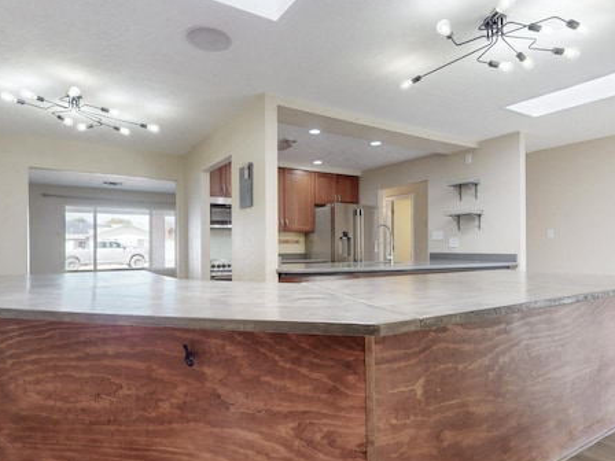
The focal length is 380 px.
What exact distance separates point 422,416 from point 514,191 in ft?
12.4

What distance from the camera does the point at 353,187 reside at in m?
6.60

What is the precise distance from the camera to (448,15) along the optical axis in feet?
6.90

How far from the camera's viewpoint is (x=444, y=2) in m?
1.99

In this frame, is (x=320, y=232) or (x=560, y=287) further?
(x=320, y=232)

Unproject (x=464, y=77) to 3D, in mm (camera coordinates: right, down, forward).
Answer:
(1169, -1137, 2925)

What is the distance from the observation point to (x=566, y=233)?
4.89m

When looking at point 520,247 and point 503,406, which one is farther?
point 520,247

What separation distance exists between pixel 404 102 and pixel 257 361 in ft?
9.47

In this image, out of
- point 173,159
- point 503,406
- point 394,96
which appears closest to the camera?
point 503,406

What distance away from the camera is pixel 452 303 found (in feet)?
3.84

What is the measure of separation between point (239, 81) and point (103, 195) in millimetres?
5581

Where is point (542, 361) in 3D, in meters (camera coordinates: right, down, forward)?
(1.02, 0.58, 1.66)

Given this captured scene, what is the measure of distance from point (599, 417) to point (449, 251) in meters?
3.09

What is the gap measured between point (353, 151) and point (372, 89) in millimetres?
2145

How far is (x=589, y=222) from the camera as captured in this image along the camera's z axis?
4.69 meters

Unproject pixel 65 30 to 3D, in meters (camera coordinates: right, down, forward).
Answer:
(-1.38, -1.13, 2.17)

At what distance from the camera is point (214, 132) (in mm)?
4090

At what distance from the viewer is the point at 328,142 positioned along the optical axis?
4783 mm

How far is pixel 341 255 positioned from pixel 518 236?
2.39 meters

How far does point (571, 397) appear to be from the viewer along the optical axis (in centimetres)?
183

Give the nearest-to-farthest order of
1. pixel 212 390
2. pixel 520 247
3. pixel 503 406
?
pixel 212 390 < pixel 503 406 < pixel 520 247

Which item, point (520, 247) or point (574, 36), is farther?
point (520, 247)
